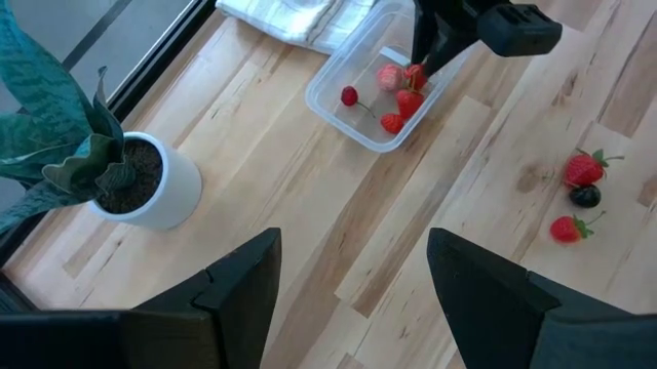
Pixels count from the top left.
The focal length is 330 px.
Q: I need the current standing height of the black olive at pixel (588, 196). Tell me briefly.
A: I'd say 2.1 cm.
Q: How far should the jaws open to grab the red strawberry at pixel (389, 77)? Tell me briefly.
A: Approximately 3.0 cm.
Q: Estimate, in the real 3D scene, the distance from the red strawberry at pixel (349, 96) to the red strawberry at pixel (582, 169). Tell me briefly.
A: It comes to 26.1 cm.
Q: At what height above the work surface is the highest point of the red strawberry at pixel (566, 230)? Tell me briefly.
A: It reaches 1.7 cm.
